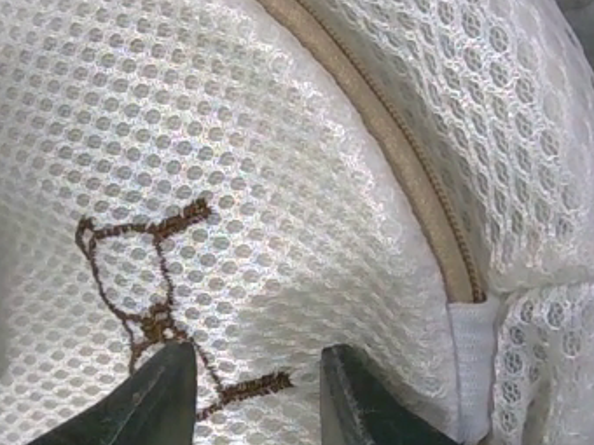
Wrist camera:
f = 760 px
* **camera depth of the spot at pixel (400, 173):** 5 in
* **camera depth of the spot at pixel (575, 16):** 5 in
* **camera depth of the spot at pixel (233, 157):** 6 in
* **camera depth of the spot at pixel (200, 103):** 6 in
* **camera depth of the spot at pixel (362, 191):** 5 in
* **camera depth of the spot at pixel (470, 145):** 5 in
